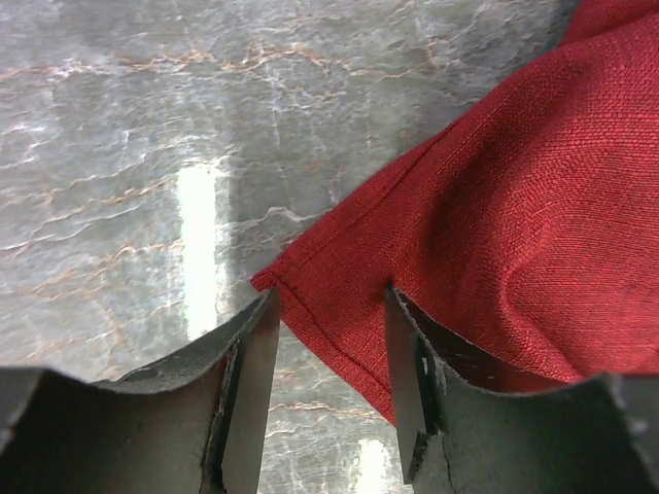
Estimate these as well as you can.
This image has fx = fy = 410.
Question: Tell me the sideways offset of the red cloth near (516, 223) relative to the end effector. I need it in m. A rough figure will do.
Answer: right 0.06

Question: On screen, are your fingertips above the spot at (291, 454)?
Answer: yes

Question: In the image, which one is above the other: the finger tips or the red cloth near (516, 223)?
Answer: the red cloth near (516, 223)

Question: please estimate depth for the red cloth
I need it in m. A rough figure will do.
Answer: 0.13

